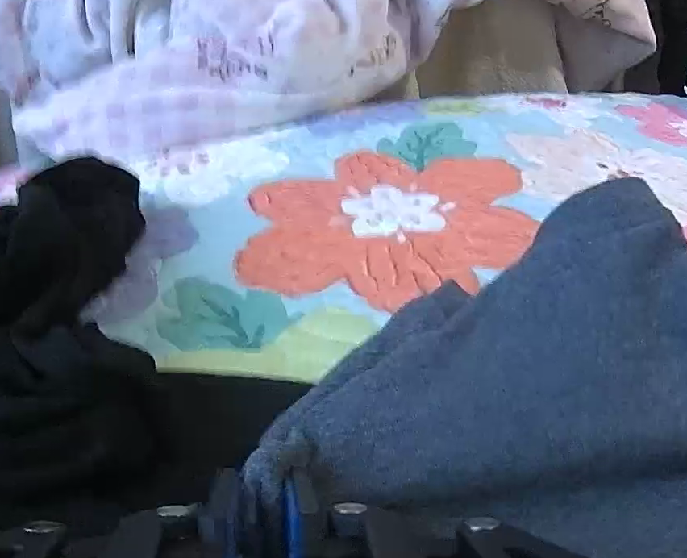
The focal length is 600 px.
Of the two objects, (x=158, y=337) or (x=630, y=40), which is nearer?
(x=158, y=337)

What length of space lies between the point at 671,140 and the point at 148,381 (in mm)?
447

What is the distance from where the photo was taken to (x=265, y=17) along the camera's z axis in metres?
0.469

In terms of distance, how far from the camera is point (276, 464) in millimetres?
145

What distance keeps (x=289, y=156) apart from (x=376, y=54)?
0.174 metres

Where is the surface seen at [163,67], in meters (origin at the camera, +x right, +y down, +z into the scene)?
(-0.139, -0.173, 0.450)

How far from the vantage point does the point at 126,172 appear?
1.074ft

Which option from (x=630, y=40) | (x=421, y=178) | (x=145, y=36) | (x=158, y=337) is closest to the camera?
(x=158, y=337)

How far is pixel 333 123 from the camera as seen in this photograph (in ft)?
1.539

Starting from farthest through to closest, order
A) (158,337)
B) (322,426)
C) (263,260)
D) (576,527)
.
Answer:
(263,260) > (158,337) > (322,426) > (576,527)

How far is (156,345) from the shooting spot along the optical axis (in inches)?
9.39

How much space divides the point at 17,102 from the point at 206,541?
0.697 m

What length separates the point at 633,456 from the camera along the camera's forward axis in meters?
0.147

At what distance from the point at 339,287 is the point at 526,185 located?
0.492 feet

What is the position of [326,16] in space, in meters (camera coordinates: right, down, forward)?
(-0.008, -0.223, 0.479)

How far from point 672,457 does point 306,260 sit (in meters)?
0.193

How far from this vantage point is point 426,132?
43.6 centimetres

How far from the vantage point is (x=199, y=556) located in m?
0.088

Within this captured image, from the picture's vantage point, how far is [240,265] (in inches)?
11.45

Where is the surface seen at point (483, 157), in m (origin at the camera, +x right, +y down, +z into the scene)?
(0.094, -0.081, 0.390)

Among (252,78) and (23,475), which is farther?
(252,78)

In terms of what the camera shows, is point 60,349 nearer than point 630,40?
Yes

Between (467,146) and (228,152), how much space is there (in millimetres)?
171
